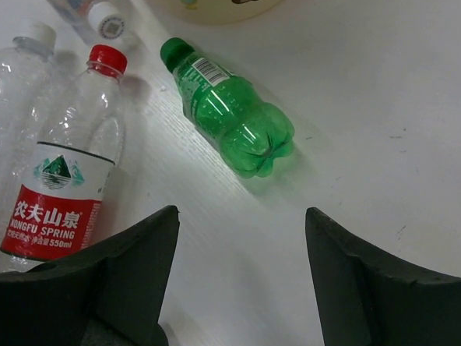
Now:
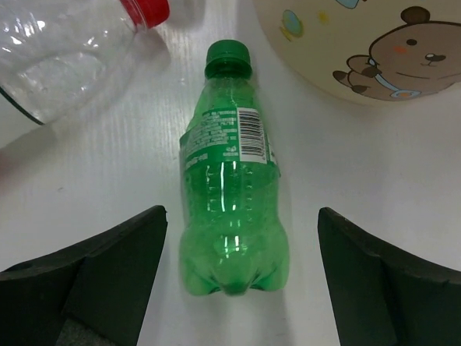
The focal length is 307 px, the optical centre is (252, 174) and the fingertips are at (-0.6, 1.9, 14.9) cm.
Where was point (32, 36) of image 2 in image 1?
[74, 116]
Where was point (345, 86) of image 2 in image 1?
[247, 3]
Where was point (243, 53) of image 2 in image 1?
[178, 41]
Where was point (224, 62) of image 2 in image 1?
[172, 54]
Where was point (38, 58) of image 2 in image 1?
[89, 126]
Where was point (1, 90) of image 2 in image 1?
[86, 152]
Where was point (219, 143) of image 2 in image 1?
[196, 88]
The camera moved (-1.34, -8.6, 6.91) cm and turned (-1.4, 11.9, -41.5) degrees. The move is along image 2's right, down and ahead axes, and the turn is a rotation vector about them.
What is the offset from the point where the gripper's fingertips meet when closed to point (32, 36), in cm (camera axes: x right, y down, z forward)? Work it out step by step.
Match in image 1: (74, 116)
Lens distortion: small
With the camera's turn undone = (74, 116) rotated by (1.4, -11.9, 41.5) degrees = (84, -42)
Parallax in y = -42 - 36 = -78 px
Pixels from centre = -42 - 174 = -216 px
Depth = (focal length * move down - pixels from centre * move ahead) / parallax = (307 * (-8.6) - (-216) * 6.91) / (-78) = (-2640.2 - (-1492.56)) / (-78) = -1147.64 / (-78) = 14.7 cm
Right of the camera: about -10.7 cm
Down from the camera: about -6.7 cm
From the fingertips = (right, down, depth) - fingertips = (-10.7, -6.7, 14.7) - (-0.6, 1.9, 14.9) = (-10.1, -8.6, -0.2) cm
Would closing now pinch that exact spot? no
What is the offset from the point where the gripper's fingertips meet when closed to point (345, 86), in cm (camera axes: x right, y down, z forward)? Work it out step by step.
Match in image 1: (247, 3)
Lens distortion: small
With the camera's turn undone = (247, 3) rotated by (1.4, -11.9, 41.5) degrees = (306, 14)
Parallax in y = 14 - 86 = -72 px
Pixels from centre = 14 - 174 = -160 px
Depth = (focal length * move down - pixels from centre * move ahead) / parallax = (307 * (-8.6) - (-160) * 6.91) / (-72) = (-2640.2 - (-1105.6)) / (-72) = -1534.6 / (-72) = 21.3 cm
Right of the camera = (x - centre x) * depth / focal length = (345 - 252) * 21.3 / 307 = 6.5 cm
Down from the camera = (y - centre y) * depth / focal length = (86 - 174) * 21.3 / 307 = -6.1 cm
From the fingertips = (right, down, depth) - fingertips = (6.5, -6.1, 21.3) - (-0.6, 1.9, 14.9) = (7.1, -8.0, 6.4) cm
Would closing now pinch that exact spot? no
